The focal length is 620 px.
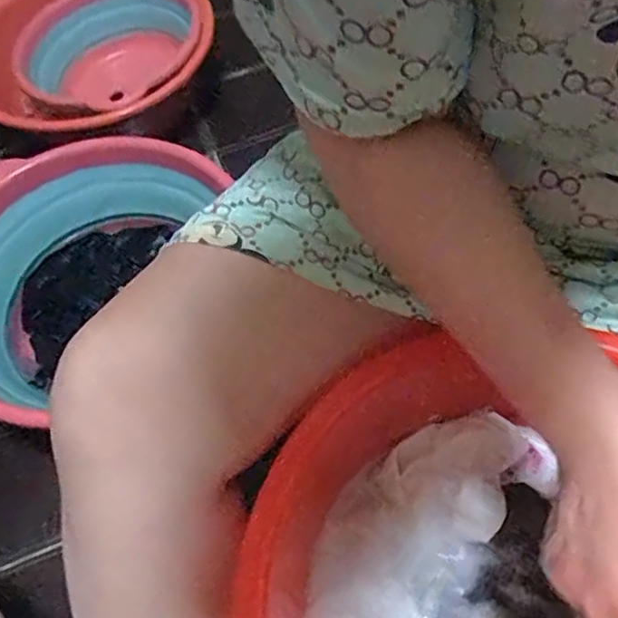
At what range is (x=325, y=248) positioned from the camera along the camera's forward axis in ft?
1.34

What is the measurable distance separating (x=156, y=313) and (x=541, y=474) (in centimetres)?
34.1

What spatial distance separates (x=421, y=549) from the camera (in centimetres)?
49.4

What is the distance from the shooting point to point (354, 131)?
0.32 meters

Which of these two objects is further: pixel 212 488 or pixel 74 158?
pixel 74 158

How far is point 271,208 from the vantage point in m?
0.41

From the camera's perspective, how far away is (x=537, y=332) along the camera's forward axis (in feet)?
1.09

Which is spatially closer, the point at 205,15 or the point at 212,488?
the point at 212,488

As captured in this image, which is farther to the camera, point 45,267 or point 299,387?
point 45,267

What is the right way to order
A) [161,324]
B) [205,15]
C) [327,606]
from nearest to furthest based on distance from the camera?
1. [161,324]
2. [327,606]
3. [205,15]

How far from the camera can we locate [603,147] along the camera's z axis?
33.6cm

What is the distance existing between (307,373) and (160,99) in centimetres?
56.7

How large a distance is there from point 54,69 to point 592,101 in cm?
85.0

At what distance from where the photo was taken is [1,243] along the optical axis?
75.8 centimetres

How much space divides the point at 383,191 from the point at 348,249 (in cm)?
4.9

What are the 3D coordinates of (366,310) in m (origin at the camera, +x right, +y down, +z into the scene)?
(0.038, 0.001, 0.417)

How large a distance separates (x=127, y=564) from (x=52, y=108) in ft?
2.42

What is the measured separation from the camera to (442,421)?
509mm

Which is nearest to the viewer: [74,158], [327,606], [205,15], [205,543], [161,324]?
[161,324]

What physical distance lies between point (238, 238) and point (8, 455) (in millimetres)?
519

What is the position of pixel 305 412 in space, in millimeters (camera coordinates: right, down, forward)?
(-2, 69, 416)

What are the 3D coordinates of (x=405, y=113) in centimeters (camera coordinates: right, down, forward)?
(4.9, -9.9, 31.6)

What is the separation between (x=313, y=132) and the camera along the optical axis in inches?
15.07
